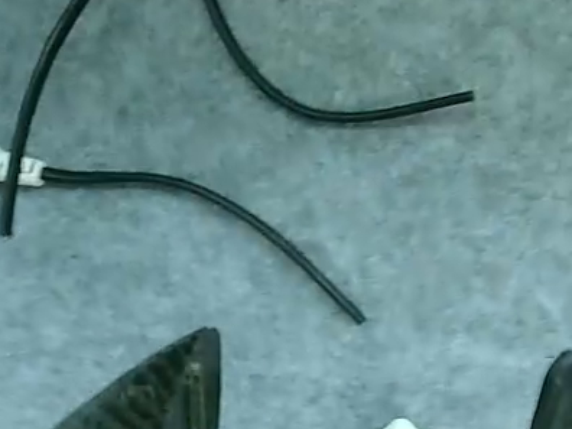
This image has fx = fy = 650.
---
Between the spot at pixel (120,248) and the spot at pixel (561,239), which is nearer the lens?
The spot at pixel (561,239)
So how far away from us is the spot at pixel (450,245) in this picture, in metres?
0.212 metres
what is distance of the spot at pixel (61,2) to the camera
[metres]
0.243 metres
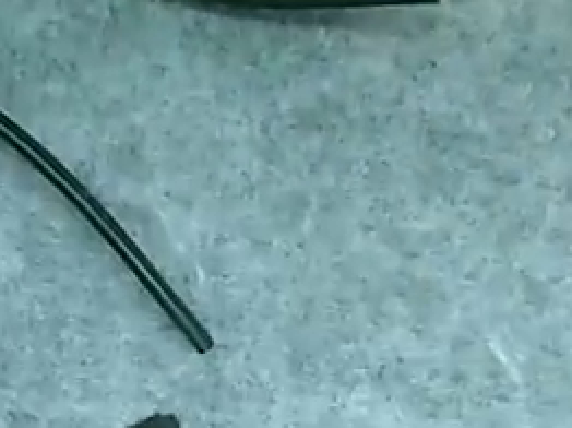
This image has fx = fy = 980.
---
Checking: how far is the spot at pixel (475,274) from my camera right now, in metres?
0.189 metres
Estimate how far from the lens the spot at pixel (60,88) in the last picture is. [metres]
0.191 metres
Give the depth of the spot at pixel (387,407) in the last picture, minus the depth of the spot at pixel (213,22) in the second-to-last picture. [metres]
-0.038 metres
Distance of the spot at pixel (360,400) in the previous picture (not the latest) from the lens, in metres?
0.217 metres
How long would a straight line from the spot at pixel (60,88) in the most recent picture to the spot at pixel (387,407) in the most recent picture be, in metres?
0.089 metres
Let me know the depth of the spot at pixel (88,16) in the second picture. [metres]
0.190 metres
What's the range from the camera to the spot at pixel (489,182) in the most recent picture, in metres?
0.188 metres
